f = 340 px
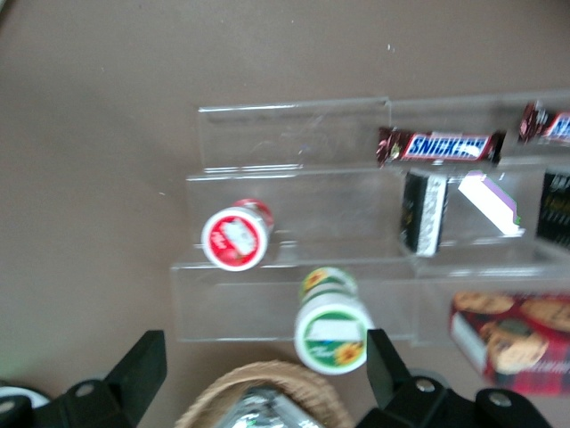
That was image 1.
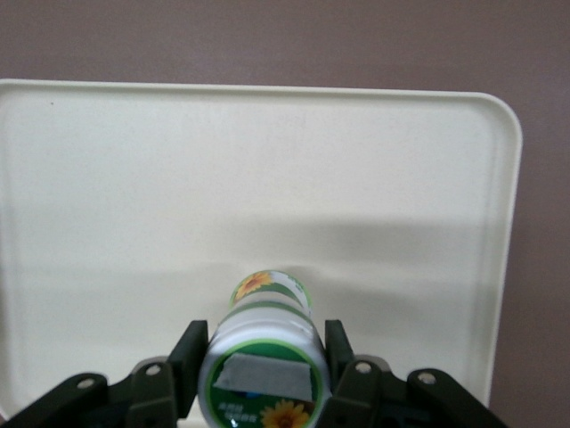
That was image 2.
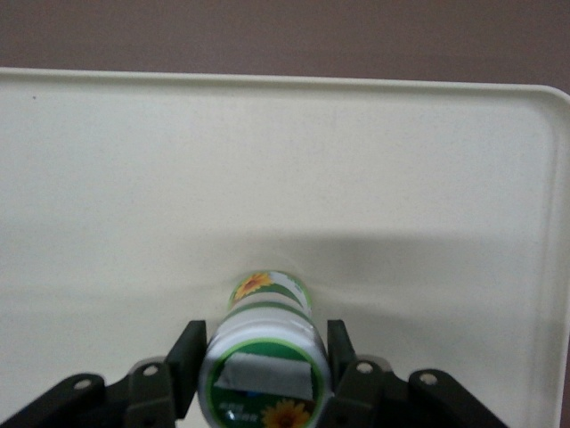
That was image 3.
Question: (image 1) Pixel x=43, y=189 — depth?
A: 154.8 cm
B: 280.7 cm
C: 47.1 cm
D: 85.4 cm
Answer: C

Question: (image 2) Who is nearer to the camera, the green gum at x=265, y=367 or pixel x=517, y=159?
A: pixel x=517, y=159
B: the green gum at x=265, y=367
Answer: B

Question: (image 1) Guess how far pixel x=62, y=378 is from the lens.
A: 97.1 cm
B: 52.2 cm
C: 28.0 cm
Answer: B

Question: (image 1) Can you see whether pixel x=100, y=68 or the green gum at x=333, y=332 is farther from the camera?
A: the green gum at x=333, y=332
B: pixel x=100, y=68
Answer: B

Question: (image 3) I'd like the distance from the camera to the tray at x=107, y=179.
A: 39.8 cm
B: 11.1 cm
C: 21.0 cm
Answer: C

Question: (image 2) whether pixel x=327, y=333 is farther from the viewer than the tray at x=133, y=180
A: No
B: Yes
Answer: A

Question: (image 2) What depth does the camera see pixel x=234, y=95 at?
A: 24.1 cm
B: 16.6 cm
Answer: A

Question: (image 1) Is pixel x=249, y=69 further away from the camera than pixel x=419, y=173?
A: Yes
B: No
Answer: A

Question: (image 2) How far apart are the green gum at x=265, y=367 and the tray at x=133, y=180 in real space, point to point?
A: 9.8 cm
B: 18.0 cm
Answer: B

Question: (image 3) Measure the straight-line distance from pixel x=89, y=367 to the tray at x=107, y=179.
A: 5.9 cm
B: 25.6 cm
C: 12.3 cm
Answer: C

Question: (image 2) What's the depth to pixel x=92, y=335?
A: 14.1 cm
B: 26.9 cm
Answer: B

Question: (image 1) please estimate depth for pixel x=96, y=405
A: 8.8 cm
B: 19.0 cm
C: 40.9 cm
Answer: A

